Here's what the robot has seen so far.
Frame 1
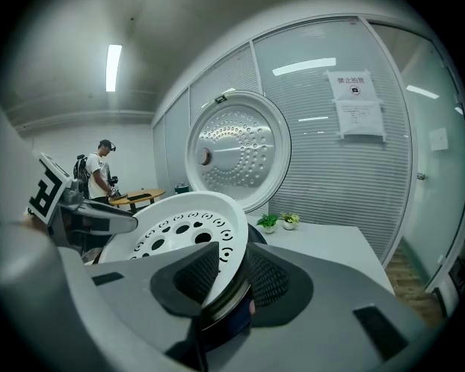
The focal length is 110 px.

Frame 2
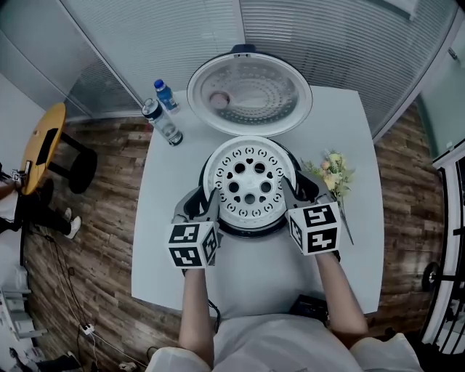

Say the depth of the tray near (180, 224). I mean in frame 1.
It's 18.5 cm away.
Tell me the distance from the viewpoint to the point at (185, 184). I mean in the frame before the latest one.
54.0 cm or so.
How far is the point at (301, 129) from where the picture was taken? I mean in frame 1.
Its depth is about 67.7 cm.
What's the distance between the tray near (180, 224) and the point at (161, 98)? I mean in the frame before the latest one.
325.3 cm
